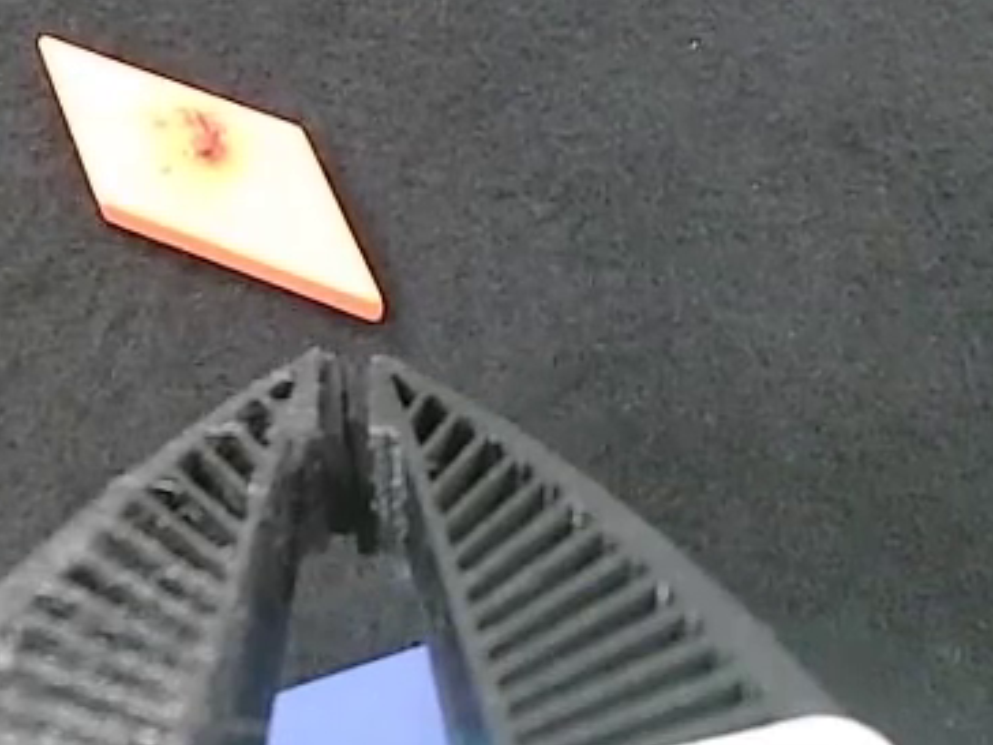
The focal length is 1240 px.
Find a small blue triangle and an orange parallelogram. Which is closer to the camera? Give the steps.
Small blue triangle: pixel (372, 740), depth ≈ 16.0 cm
Orange parallelogram: pixel (208, 176), depth ≈ 20.0 cm
Compare the depths: 16.0 < 20.0
Answer: small blue triangle
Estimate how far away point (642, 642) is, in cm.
9.3
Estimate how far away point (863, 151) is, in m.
0.222
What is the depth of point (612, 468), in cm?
19.0
